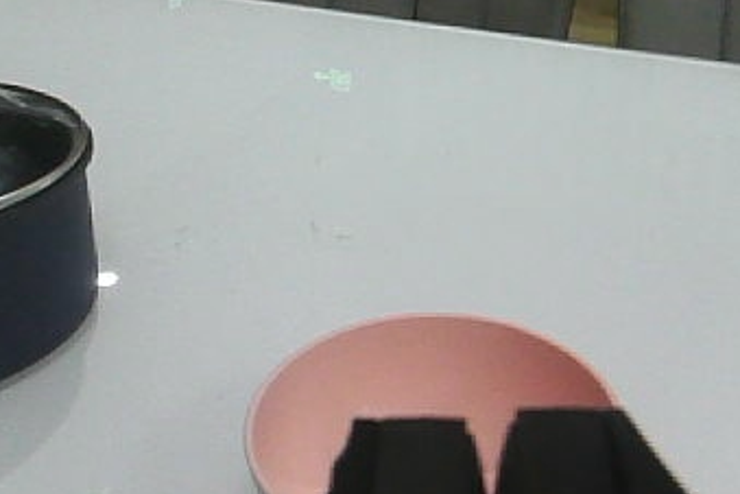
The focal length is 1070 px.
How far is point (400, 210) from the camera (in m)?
0.656
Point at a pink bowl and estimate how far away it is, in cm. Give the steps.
Position in the image: (474, 368)
Opposite edges: (248, 452), (590, 369)
Apparent size = sqrt((590 - 248)**2 + (452 - 369)**2) = 352 px
Actual size ~ 13.6 cm
Distance = focal length * actual size / apparent size = 1070 * 13.6 / 352 = 41.3 cm
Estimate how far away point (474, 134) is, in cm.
76.7
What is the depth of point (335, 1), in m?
1.454
